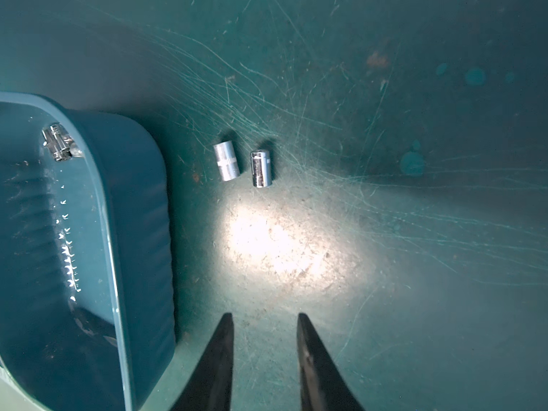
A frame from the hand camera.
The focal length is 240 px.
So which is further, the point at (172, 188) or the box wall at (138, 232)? the point at (172, 188)
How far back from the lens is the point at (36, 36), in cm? 18.2 centimeters
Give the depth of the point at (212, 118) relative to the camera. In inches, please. 6.3 inches
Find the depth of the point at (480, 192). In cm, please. 13.1 centimeters
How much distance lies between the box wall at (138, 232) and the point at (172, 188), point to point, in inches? 1.8 inches
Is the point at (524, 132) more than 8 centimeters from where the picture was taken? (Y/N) Y
